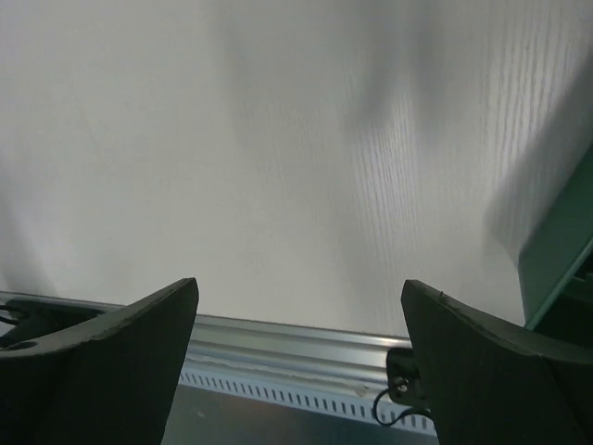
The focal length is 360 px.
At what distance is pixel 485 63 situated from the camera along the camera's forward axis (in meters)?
0.23

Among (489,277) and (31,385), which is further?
(489,277)

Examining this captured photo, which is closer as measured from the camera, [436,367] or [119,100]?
[436,367]

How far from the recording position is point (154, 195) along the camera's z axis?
38.7 centimetres

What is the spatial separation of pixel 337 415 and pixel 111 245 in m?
0.36

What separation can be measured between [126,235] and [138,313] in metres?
0.38

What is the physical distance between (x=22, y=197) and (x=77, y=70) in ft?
0.74

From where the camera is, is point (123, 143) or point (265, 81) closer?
point (265, 81)

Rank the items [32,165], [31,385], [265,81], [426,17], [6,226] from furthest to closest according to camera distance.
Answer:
[6,226] > [32,165] > [265,81] > [426,17] > [31,385]

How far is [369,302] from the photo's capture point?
35.6 cm

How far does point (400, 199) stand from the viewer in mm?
295

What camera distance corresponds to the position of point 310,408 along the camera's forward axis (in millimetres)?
466

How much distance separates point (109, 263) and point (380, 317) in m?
0.35

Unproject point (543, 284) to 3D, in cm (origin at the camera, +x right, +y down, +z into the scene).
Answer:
(14.9, 3.6, 21.9)

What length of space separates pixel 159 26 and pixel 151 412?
0.30 metres

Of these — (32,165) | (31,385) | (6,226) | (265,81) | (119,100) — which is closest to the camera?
(31,385)

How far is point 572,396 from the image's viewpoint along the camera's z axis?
0.191 feet

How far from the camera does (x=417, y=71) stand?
0.25 m

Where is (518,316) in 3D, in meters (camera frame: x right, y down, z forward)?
(0.186, 0.078, 0.307)

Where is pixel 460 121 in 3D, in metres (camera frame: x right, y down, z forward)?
(0.113, -0.073, 0.253)

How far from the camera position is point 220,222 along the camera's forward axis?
0.37m

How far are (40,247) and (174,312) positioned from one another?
1.682 ft

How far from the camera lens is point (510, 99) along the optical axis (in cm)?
23.7
